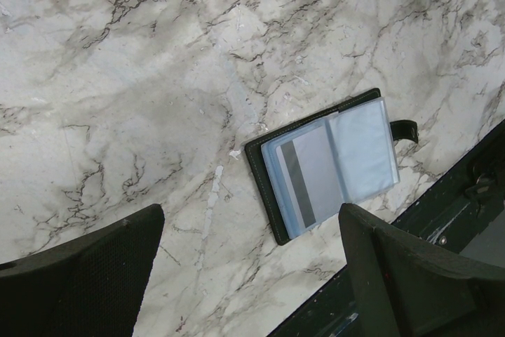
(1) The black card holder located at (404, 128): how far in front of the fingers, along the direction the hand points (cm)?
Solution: Roughly 15.1 cm ahead of the tips.
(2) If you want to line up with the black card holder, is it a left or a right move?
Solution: From what I can see, right.
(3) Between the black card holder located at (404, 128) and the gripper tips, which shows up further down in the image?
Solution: In the image, the gripper tips appear further down.
